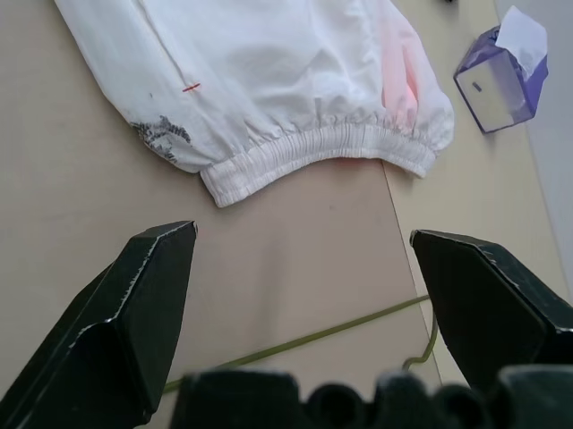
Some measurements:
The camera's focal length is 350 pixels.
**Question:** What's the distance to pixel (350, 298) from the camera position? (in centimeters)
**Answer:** 25.2

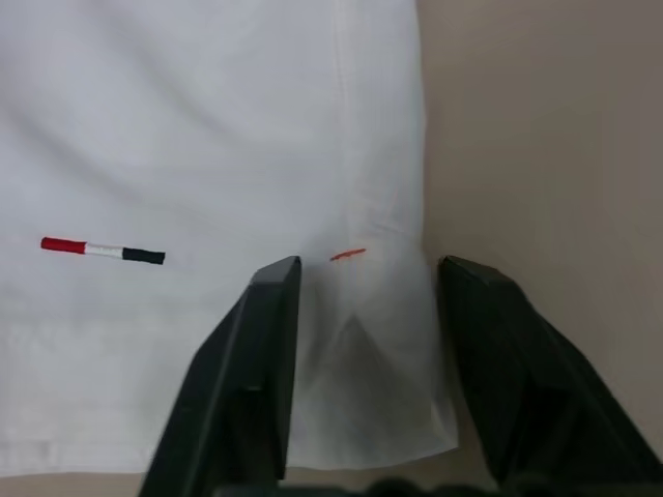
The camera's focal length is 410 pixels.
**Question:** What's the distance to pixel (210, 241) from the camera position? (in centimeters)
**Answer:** 10.8

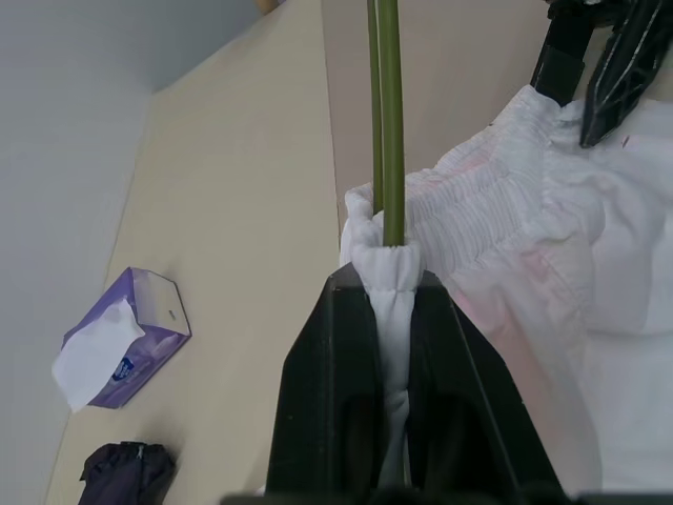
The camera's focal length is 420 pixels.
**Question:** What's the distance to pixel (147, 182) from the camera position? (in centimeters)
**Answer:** 64.4

